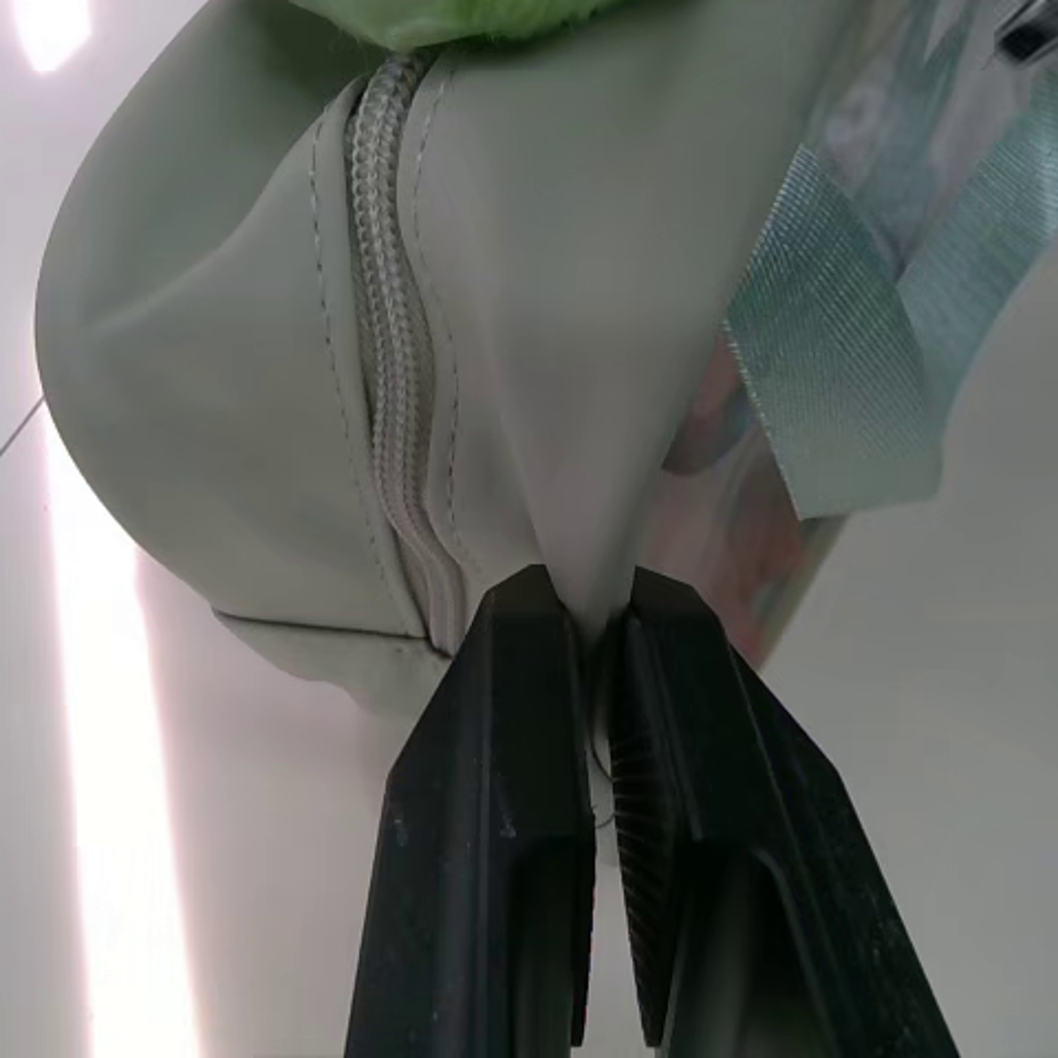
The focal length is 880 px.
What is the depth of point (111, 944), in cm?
20.2
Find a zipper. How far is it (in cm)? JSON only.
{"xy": [389, 353], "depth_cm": 9.5}
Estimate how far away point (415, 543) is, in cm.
11.2
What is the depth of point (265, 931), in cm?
19.6
